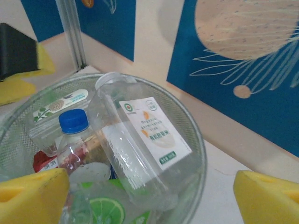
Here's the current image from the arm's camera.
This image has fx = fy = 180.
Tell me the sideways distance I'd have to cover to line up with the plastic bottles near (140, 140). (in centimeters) 1.1 to the left
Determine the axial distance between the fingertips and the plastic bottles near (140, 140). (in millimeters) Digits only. 91
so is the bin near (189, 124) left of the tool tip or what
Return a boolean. false
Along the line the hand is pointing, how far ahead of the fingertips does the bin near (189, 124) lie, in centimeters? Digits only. 16.7
